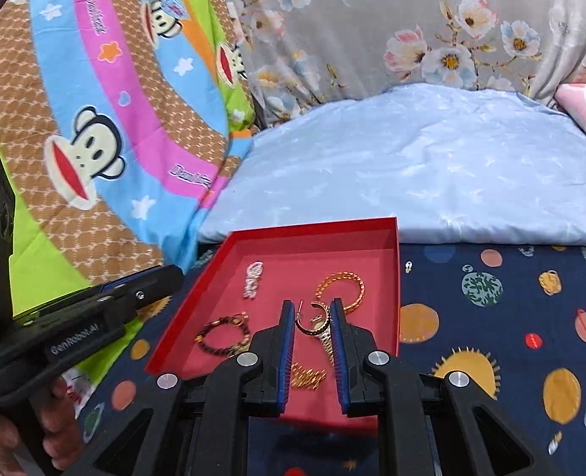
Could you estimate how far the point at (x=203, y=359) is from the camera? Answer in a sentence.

The point at (x=203, y=359) lies at roughly 27.3cm from the camera.

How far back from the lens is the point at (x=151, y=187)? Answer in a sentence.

The distance between the lens and the point at (x=151, y=187) is 51.1cm.

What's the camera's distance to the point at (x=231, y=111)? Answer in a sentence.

The camera's distance to the point at (x=231, y=111) comes out to 83.5cm.

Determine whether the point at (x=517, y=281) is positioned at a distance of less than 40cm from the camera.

yes

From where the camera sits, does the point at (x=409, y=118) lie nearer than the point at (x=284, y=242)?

no

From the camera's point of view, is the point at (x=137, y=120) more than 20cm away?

yes

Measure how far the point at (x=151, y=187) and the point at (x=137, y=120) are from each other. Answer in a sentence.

The Euclidean distance from the point at (x=151, y=187) to the point at (x=137, y=120) measures 18.5cm.

